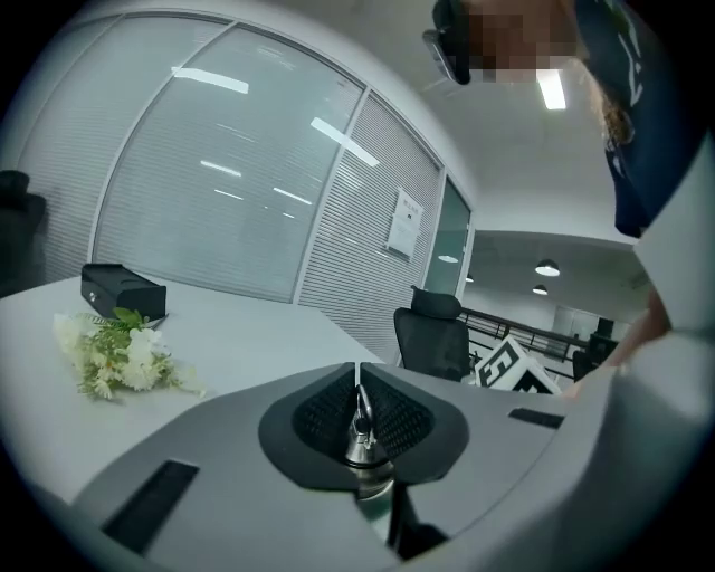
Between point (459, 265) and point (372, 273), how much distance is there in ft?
4.713

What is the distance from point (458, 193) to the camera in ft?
5.531

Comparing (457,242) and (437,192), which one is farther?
(457,242)

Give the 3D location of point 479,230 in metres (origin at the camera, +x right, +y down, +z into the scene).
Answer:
(1.732, -0.730, 1.986)

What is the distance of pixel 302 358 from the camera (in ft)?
1.225

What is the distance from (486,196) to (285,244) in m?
2.735

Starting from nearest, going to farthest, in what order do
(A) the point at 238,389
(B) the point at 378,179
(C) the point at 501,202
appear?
1. (A) the point at 238,389
2. (B) the point at 378,179
3. (C) the point at 501,202

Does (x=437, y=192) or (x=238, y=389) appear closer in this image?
(x=238, y=389)

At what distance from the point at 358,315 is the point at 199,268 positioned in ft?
3.075

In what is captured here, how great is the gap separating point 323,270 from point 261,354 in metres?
0.655

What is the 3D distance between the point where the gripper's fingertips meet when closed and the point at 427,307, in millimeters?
792

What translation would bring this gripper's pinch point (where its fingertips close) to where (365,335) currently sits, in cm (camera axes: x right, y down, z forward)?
(6.5, 33.5, 108.7)

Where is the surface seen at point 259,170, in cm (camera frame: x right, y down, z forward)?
(-45.9, -53.9, 65.1)

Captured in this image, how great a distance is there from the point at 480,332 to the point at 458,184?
192.6 cm

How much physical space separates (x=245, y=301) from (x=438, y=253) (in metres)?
1.657

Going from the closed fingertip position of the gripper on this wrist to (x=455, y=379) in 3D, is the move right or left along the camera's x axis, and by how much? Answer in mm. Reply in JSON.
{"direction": "right", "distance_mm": 485}

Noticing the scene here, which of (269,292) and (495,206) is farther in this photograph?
(495,206)

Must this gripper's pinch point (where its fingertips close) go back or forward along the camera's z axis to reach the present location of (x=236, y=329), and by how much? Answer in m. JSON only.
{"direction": "forward", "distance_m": 0.279}

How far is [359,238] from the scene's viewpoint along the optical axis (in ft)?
3.403

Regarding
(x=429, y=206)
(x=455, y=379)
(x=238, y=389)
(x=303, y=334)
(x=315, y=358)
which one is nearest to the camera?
(x=238, y=389)

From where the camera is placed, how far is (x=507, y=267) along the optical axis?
2730 mm

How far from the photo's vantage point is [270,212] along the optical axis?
28.70 inches

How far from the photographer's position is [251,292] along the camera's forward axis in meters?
0.742

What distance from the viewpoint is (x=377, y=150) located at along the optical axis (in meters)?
0.996

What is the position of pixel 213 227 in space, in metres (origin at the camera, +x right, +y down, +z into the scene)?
(-0.627, -0.246, 0.594)

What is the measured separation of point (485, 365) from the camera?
0.523 ft

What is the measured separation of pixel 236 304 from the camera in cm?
56.3
